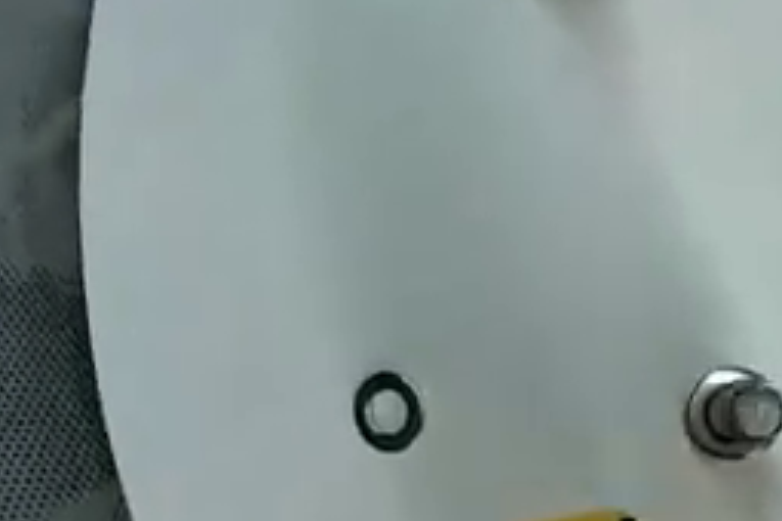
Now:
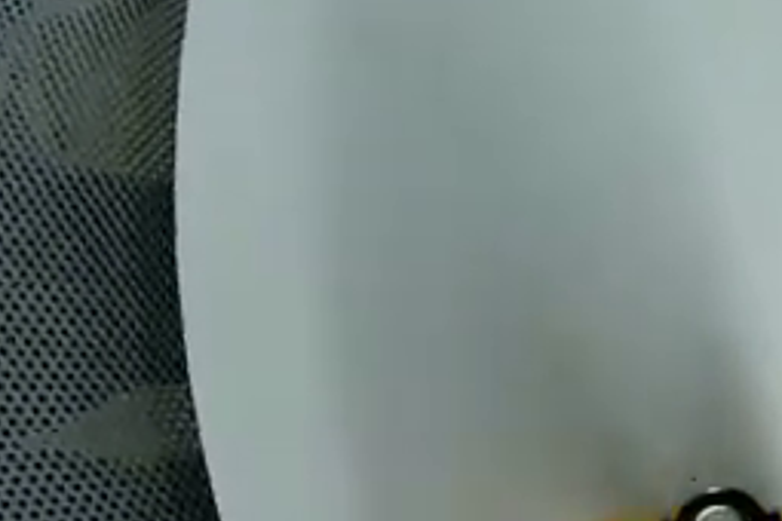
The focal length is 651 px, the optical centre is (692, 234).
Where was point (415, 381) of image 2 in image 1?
[229, 335]
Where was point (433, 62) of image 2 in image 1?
[232, 105]
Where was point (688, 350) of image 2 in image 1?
[400, 272]
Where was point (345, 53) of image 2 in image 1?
[180, 114]
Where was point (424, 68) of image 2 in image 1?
[227, 111]
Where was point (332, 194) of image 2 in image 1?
[176, 214]
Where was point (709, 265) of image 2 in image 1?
[411, 202]
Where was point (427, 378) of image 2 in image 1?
[236, 331]
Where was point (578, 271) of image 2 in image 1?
[323, 228]
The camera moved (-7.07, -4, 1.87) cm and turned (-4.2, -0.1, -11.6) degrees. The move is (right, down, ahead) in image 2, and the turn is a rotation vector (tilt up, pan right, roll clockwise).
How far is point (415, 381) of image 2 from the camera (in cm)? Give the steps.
In image 1: (229, 335)
Lens distortion: too large to triangulate
Depth ≈ 12.6 cm
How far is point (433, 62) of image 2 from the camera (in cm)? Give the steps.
In image 1: (232, 105)
Lens distortion: too large to triangulate
Depth ≈ 14.0 cm
